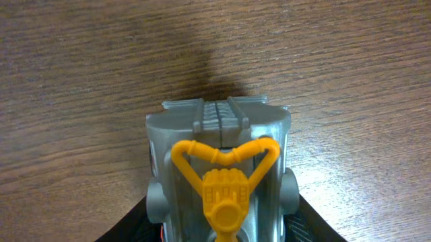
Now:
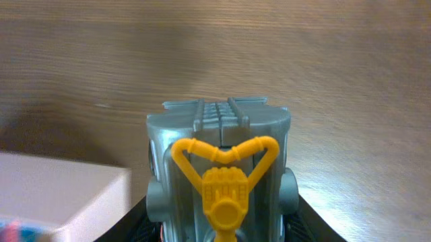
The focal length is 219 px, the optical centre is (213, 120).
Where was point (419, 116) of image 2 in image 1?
out of view
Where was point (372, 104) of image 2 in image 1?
[375, 60]
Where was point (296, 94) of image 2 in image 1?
[250, 74]
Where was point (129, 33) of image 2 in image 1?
out of view
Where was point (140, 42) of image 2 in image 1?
out of view
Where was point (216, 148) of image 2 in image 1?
moved
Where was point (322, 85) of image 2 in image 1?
[289, 48]
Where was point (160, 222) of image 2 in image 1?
on the gripper
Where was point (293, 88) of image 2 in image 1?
[243, 64]
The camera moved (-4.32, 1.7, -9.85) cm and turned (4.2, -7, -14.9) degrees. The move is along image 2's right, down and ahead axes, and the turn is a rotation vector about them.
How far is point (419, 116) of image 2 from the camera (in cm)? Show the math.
Match in image 1: out of view, so can't triangulate
Estimated depth ≈ 21.3 cm
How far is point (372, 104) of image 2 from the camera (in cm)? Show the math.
Match in image 1: (375, 60)
Lens distortion: small
With the camera's turn undone = (375, 60) rotated by (-4.2, 7, 14.9) degrees = (428, 122)
Disparity in x = 428 - 372 = 56 px
Pixels from centre = 428 - 213 = 215 px
Depth = (focal length * move right - pixels from centre * move ahead) / disparity = (219 * (-4.32) - 215 * (-9.85)) / 56 = (-946.08 - (-2117.75)) / 56 = 1171.67 / 56 = 20.9 cm
